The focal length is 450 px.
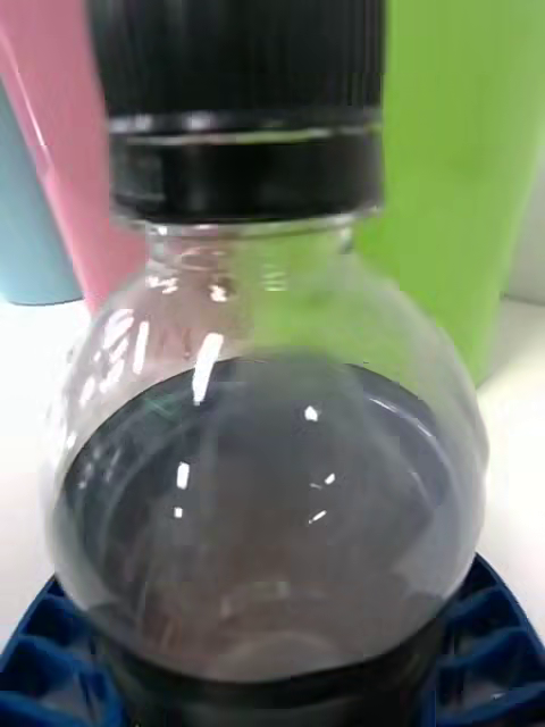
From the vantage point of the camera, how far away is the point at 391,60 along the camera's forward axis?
0.147 metres

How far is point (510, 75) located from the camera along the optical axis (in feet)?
0.509

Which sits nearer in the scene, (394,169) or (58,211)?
(394,169)

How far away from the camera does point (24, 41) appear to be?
21.5 centimetres

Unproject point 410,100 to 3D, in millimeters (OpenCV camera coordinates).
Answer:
(50, -94, 155)

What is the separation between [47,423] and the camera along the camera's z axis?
25.8cm

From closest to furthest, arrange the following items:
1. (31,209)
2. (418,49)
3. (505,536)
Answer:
(418,49) < (505,536) < (31,209)

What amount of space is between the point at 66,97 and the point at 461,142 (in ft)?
0.637

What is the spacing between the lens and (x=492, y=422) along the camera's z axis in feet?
0.813

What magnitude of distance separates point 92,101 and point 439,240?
186 millimetres

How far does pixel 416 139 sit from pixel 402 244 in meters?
0.041

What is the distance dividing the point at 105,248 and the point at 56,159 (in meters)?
0.054

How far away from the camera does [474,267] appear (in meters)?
0.202

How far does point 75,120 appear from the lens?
0.765 ft

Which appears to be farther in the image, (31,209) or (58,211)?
(31,209)

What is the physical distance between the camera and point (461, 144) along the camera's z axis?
6.53 inches

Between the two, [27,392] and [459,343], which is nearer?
[459,343]

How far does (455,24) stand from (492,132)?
40mm

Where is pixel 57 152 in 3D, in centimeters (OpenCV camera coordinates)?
(-11.8, -12.0, 24.7)

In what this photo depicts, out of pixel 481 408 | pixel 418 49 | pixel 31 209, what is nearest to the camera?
pixel 418 49

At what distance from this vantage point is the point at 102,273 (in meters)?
0.289

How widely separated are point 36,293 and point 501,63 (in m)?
0.381

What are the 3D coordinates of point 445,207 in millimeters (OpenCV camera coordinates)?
(72, -65, 180)
